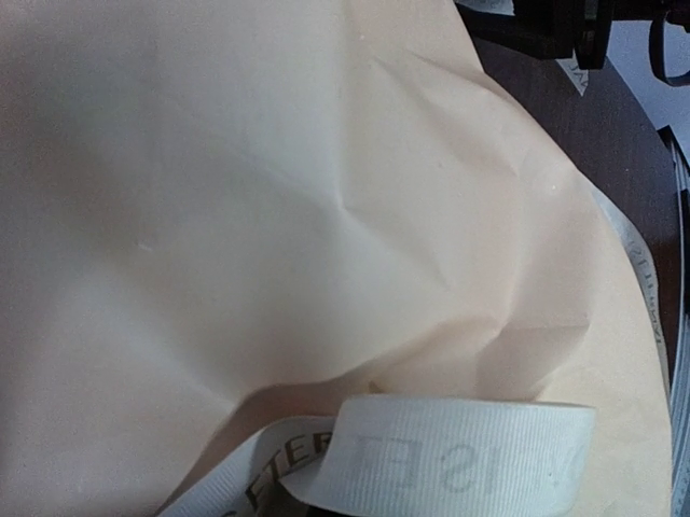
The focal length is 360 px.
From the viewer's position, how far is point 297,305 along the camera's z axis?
8.5cm

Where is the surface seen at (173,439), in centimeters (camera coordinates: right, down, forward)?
(-4.4, 4.2, 7.5)

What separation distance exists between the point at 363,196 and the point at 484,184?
0.117 ft

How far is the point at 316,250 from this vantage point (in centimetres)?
8.6

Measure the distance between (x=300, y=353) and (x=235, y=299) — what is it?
0.065ft

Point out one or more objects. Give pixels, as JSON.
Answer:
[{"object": "paper", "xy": [270, 215]}]

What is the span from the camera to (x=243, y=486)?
0.221ft

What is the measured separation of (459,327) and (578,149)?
0.647 ft

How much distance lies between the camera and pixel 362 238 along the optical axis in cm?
8.8

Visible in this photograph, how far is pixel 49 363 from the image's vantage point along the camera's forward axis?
0.216 ft

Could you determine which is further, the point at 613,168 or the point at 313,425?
the point at 613,168

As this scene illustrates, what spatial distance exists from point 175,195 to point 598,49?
0.19 metres

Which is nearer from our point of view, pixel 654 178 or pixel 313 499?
pixel 313 499

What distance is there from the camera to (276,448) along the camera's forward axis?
0.235 ft

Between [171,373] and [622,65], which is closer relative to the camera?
[171,373]

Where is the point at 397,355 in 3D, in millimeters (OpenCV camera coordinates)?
(11, 22, 90)

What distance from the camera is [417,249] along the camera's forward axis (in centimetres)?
9.1

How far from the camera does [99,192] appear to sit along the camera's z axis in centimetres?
7.3
